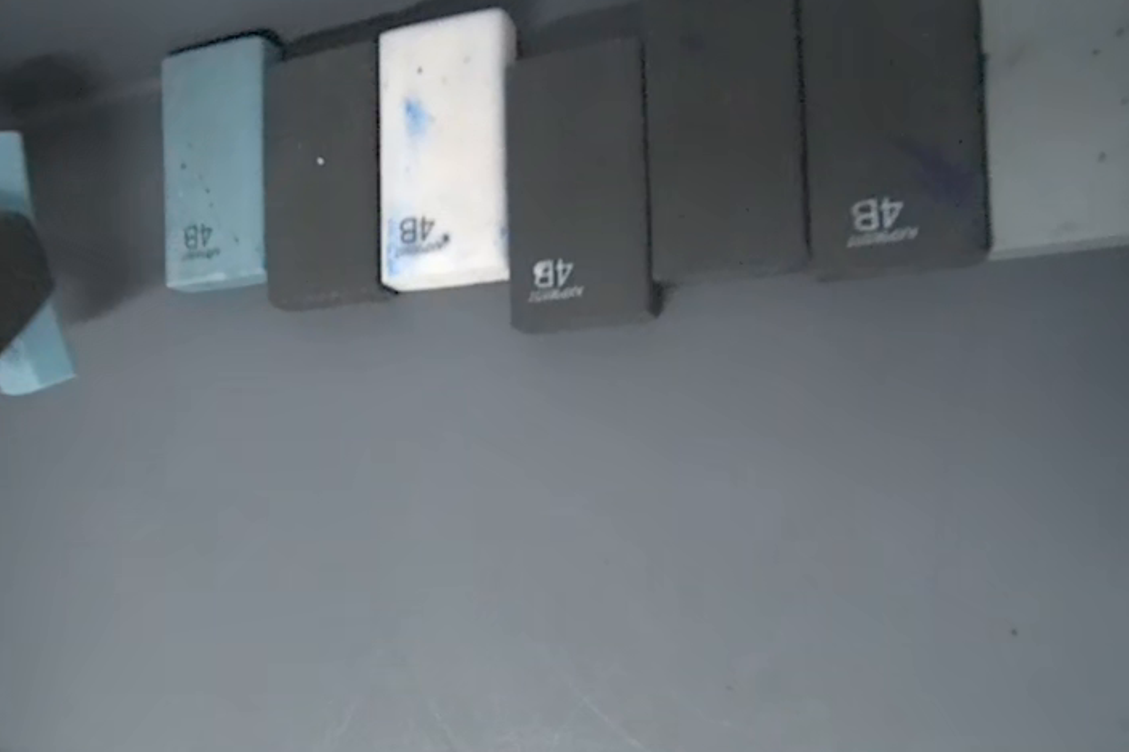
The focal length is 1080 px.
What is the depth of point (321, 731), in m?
0.223
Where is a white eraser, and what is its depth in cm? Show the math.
Location: (446, 58)
Endpoints: (446, 18), (446, 286)
Apparent span = 286 − 18 = 268 px
Physical span ≈ 4.6 cm
Depth = focal length × physical span ÷ apparent span = 1080 × 4.6 ÷ 268 = 18.5 cm
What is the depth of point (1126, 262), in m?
0.166
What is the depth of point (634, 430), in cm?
19.4
